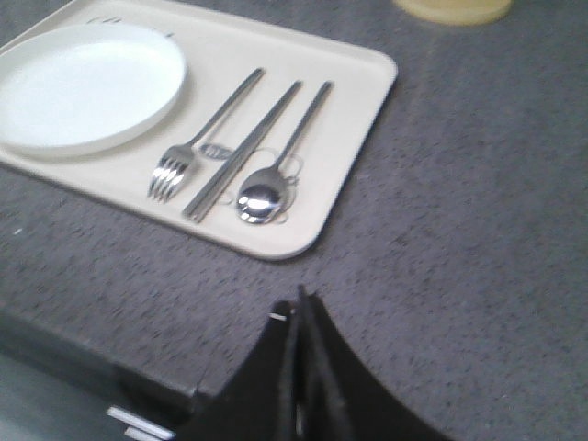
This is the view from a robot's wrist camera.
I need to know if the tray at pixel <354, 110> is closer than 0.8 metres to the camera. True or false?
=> True
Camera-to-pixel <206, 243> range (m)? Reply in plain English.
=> Around 0.33 metres.
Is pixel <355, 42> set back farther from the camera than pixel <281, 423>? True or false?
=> True
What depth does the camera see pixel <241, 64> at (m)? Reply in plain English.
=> Maybe 0.47 metres.
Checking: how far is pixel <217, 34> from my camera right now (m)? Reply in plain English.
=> Depth: 0.50 metres.
